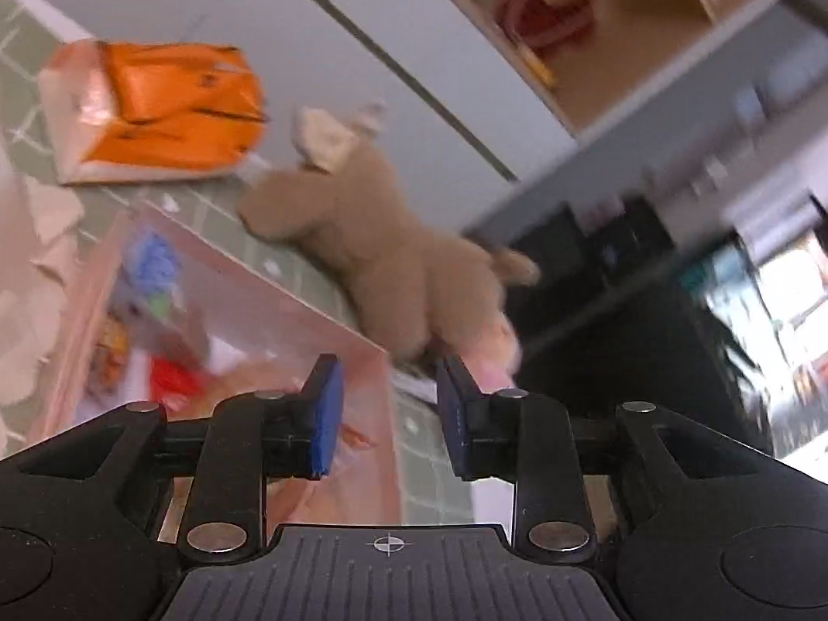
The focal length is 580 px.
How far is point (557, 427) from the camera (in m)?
0.088
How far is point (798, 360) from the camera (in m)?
2.046
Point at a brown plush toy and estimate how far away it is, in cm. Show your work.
Location: (421, 289)
Opposite edges: (304, 159), (492, 330)
Size in the image = √((492 - 304)² + (330 - 159)²) = 254 px
Real size ≈ 22.5 cm
Depth = focal length × real size / size in the image = 580 × 22.5 / 254 = 51.4 cm
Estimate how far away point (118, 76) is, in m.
0.323
